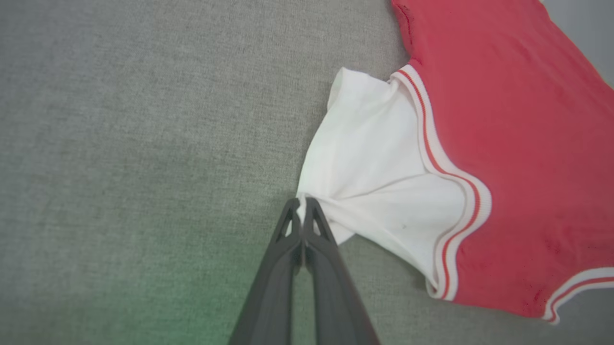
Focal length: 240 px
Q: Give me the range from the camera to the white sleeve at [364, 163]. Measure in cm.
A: Around 13.5 cm.
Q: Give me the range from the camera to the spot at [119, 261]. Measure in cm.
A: Around 9.9 cm.
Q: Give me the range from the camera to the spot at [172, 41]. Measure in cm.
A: Around 13.4 cm.
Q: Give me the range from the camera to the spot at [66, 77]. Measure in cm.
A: Around 11.4 cm.
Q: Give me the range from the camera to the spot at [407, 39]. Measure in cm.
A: Around 18.0 cm.
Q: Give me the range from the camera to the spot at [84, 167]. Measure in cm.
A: Around 10.4 cm.
